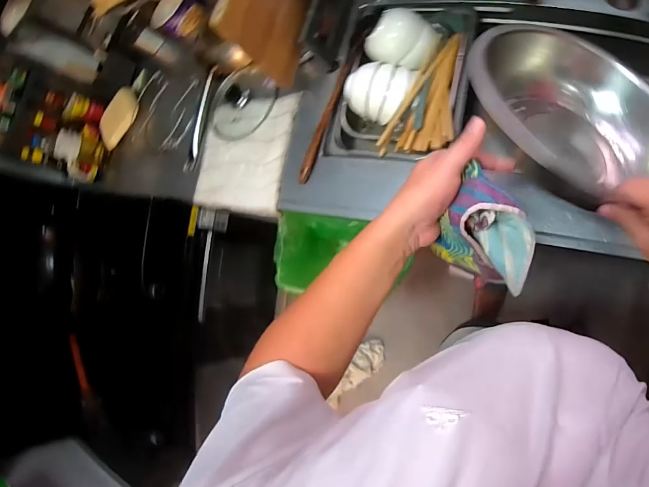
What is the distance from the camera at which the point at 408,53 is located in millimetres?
690

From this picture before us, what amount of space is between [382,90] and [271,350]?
18.93 inches

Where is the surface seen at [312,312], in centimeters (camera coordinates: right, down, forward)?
(-1.3, 6.7, 39.3)

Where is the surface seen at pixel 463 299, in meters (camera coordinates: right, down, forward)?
(0.496, 0.203, 1.377)

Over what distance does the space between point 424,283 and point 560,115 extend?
1005mm

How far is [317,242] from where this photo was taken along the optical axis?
35.65 inches

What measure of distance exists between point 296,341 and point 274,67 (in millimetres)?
489

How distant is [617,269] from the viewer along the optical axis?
3.609 feet

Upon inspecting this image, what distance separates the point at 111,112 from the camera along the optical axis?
1.048 m

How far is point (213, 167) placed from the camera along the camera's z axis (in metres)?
0.864

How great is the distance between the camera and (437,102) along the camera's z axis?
2.125 feet

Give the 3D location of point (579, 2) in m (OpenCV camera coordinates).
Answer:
(0.449, -0.482, 0.553)

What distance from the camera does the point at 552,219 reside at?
21.48 inches

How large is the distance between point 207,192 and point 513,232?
0.678 metres

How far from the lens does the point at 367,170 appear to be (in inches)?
27.48

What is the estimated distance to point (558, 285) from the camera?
1.145 meters
